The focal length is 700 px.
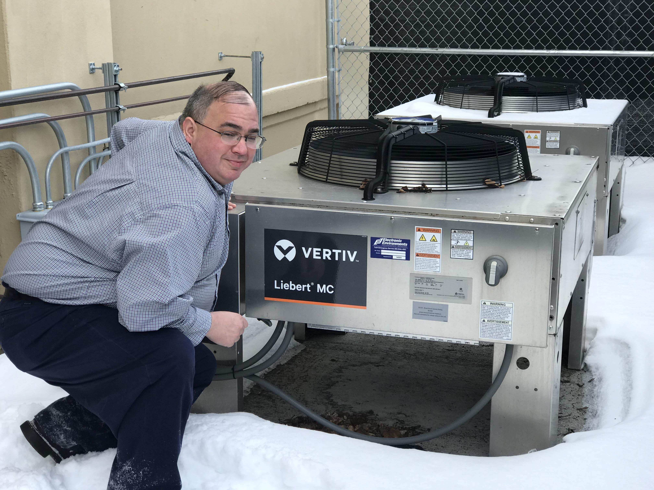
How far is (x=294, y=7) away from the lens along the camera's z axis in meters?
6.94

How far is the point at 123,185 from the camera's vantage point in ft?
6.20

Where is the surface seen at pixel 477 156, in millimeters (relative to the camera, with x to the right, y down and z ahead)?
(501, -294, 2340)

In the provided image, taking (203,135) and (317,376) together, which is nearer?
(203,135)

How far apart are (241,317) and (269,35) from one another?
4.85 metres

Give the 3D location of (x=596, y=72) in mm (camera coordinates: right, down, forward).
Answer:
(2731, -1748, 7145)

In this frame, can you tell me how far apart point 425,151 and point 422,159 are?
0.09ft

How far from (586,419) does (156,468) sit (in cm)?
166

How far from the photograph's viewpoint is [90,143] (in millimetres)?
3625

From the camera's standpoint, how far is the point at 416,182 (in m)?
2.28

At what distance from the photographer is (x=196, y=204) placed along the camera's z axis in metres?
1.84

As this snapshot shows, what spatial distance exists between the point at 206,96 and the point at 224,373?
3.22ft

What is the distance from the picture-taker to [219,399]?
99.4 inches

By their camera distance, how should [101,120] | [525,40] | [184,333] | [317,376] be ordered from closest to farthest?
[184,333] → [317,376] → [101,120] → [525,40]

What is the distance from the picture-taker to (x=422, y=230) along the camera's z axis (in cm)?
204

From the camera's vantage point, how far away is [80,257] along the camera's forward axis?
190 centimetres

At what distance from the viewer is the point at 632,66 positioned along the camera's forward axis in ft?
22.9

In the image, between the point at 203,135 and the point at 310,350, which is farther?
the point at 310,350

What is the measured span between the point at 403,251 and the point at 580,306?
135cm

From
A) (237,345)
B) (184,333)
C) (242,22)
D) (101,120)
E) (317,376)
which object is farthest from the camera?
(242,22)

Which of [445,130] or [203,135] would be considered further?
[445,130]

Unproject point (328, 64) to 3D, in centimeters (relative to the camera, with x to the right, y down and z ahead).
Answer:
(1, -137, 532)

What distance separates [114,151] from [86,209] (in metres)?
0.54
